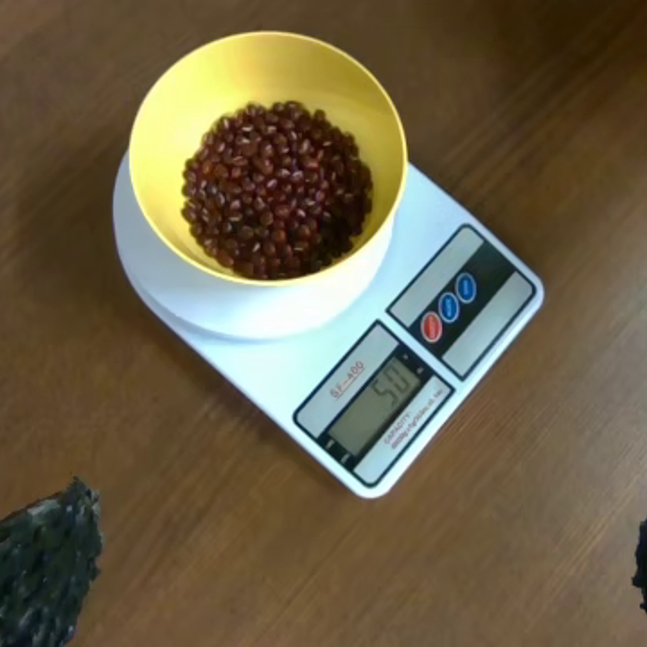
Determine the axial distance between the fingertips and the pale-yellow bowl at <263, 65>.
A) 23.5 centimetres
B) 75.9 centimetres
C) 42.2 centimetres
A)
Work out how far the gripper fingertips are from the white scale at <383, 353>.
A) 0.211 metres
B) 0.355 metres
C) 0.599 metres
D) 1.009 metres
A)
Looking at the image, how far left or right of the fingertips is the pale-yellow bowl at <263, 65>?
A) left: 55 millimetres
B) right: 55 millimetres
A)
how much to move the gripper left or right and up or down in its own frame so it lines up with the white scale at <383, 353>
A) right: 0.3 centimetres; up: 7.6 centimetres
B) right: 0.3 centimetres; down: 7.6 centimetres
B)
